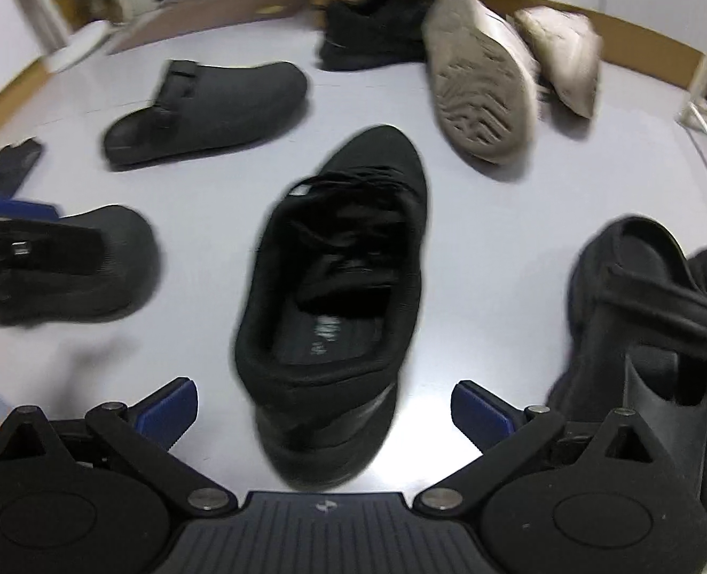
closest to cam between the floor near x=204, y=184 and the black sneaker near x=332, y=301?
The black sneaker is closer.
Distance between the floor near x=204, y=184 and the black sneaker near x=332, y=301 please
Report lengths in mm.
Around 250 millimetres, point to point.
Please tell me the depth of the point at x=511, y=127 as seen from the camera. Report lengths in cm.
32.6 centimetres from the camera.
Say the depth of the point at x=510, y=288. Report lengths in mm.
That's 303 millimetres.
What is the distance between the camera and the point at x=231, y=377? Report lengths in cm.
I'd estimate 28.4 centimetres.
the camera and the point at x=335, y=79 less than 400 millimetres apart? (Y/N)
N
